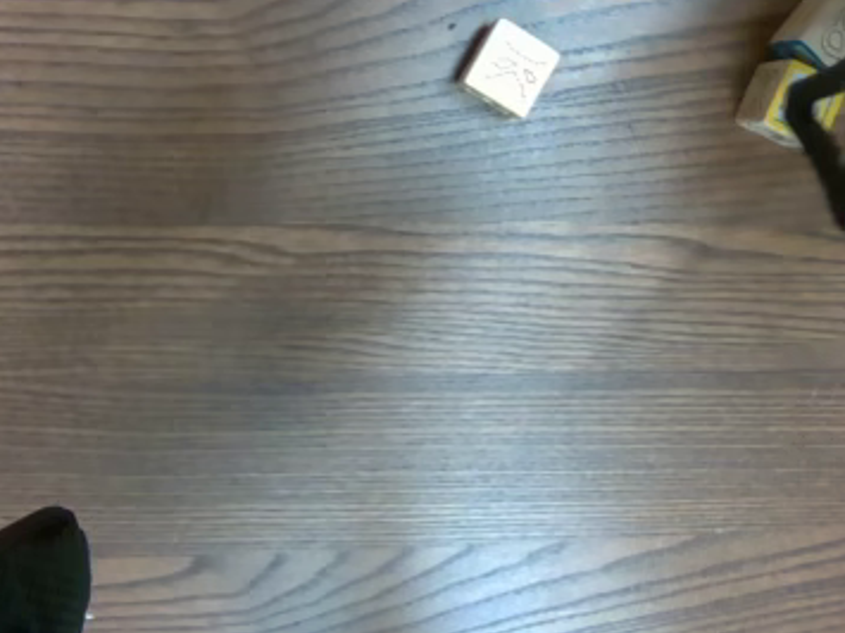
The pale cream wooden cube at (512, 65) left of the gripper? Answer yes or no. No.
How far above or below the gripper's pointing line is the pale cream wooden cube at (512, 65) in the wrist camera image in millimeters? 12 millimeters up.
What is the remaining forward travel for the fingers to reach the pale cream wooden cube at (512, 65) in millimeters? Approximately 250 millimeters.
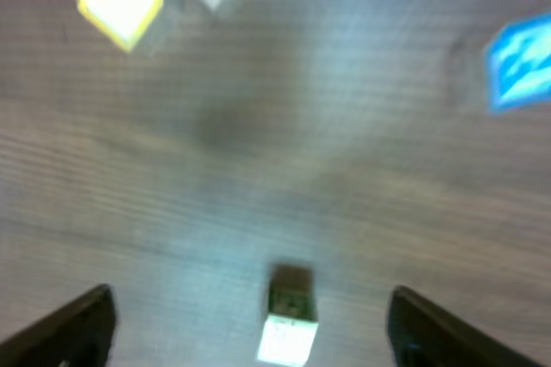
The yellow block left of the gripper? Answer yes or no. Yes.
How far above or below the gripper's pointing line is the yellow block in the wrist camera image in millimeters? 76 millimeters up.
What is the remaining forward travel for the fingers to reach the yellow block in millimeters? Approximately 88 millimeters.
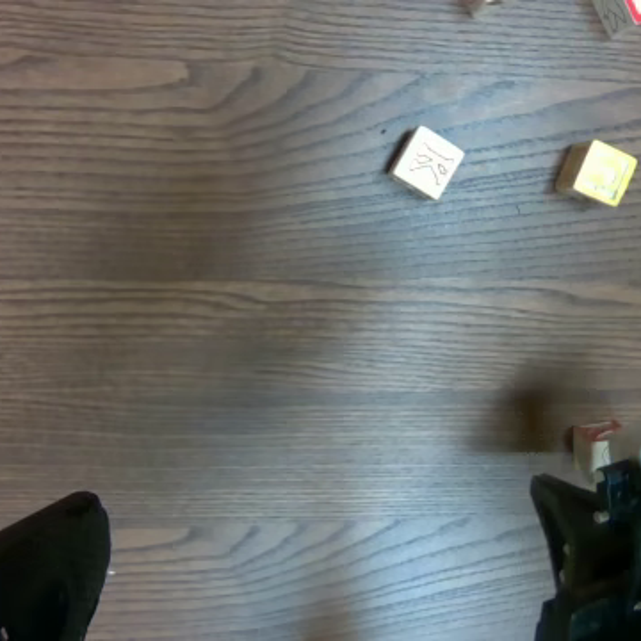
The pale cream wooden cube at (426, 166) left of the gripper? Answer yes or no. No.
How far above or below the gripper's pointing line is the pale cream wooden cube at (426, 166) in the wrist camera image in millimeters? 10 millimeters up.
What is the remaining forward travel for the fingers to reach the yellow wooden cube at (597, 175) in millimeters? Approximately 260 millimeters.
